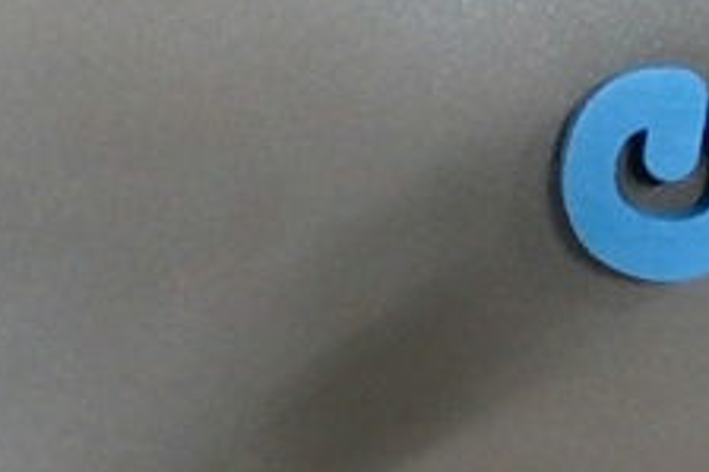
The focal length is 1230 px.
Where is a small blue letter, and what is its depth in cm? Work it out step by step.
Pixel: (653, 112)
Opposite edges: (667, 68), (667, 280)
Size in pixels = 280 - 68 = 212 px
Real size ≈ 3.1 cm
Depth = focal length × real size / size in pixels = 1230 × 3.1 / 212 = 18.0 cm
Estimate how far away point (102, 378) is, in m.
0.192
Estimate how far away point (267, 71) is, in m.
0.183
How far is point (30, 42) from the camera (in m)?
0.183
